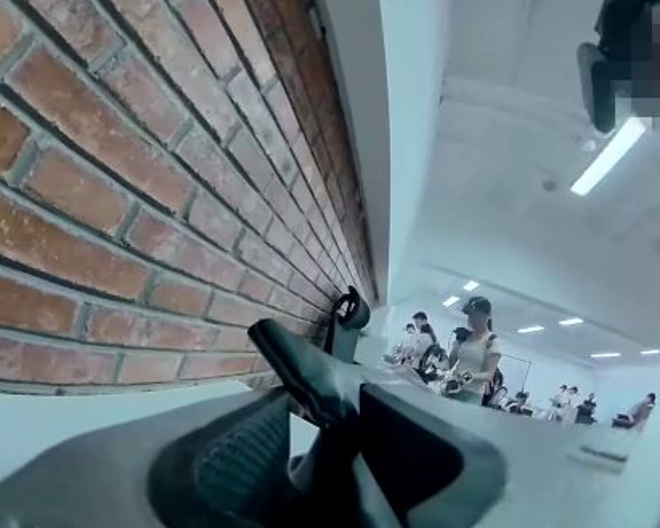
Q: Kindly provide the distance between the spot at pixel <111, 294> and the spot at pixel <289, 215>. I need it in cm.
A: 36.9 cm
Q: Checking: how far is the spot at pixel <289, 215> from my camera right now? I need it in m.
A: Maybe 0.518 m.
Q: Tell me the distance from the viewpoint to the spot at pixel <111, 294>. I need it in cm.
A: Around 21.2 cm.
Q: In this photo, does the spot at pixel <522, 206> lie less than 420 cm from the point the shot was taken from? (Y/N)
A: Y.
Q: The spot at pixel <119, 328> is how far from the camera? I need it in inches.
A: The camera is 8.9 in from the spot at pixel <119, 328>.
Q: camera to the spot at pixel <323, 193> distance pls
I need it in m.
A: 0.638 m or so.
